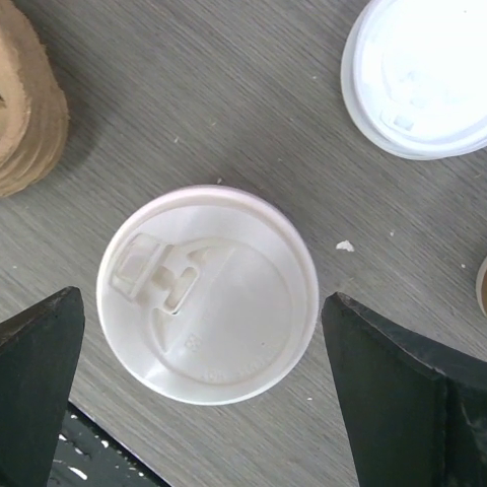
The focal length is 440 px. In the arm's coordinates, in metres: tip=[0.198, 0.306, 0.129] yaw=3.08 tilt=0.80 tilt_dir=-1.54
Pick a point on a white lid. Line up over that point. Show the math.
White lid: at (208, 278)
Going straight down, the gripper lands at: (207, 293)
Error right in the image ≈ 0.001 m
Error up in the image ≈ 0.006 m
Image right, in the arm's axes = (cos(yaw), sin(yaw)) = (cos(3.08), sin(3.08)) = (-0.998, 0.062)
Image up, in the arm's axes = (-sin(yaw), cos(yaw)) = (-0.062, -0.998)
Move = error right × image right + error up × image up = 0.001 × (-0.998, 0.062) + 0.006 × (-0.062, -0.998) = (-0.001, -0.006) m
Target = tip + move = (0.198, 0.306) + (-0.001, -0.006) = (0.197, 0.300) m
Distance to move = √((-0.001)² + (-0.006)²) = 0.006 m
Lined up already (within 0.02 m)? 0.006 < 0.02, so yes
